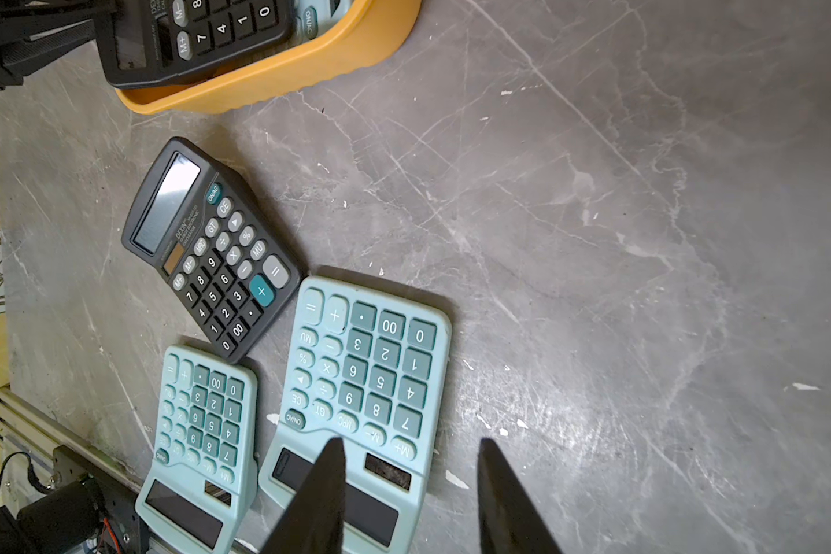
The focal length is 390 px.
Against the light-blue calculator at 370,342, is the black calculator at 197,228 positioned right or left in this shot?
Left
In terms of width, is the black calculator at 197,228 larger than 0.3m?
No
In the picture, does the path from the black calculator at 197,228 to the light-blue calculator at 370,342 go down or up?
Down
